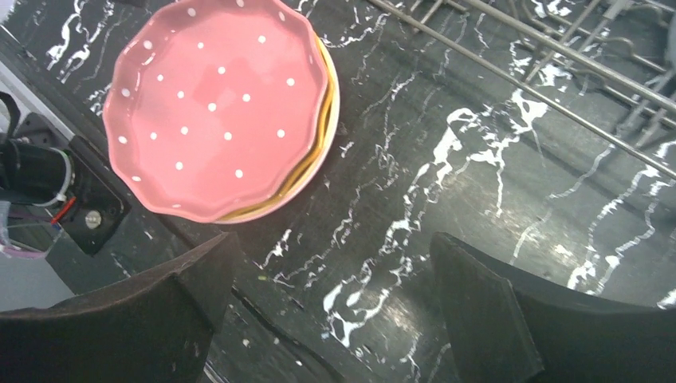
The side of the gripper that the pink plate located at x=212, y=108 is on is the left.
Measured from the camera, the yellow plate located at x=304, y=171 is 27.7 centimeters away.
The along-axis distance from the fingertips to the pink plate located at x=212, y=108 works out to 16.0 centimeters.
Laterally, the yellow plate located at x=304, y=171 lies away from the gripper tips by 1.8 centimeters left.
